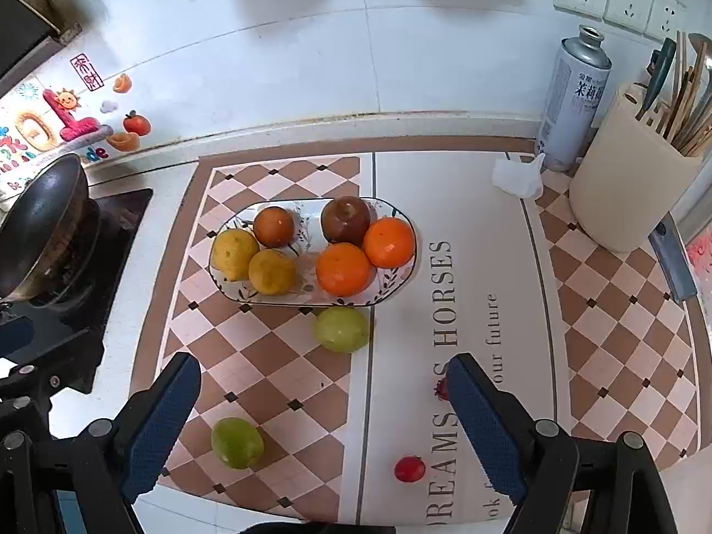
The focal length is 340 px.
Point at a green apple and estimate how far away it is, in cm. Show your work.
Position in the image: (341, 328)
Opposite edges: (315, 329), (369, 329)
Size in the image = 369 − 315 = 54 px
Real size ≈ 5.8 cm
Distance from the camera = focal length × real size ÷ size in the image = 340 × 5.8 ÷ 54 = 36.5 cm
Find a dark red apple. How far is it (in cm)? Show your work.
Position in the image: (344, 215)
Opposite edges: (320, 216), (370, 223)
Size in the image = √((370 − 320)² + (223 − 216)²) = 50 px
Real size ≈ 6.1 cm
Distance from the camera = focal length × real size ÷ size in the image = 340 × 6.1 ÷ 50 = 41.5 cm
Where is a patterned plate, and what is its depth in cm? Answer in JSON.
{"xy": [310, 243], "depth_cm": 46.1}
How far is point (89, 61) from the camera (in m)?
0.399
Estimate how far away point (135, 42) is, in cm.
38.4
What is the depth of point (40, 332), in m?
0.498
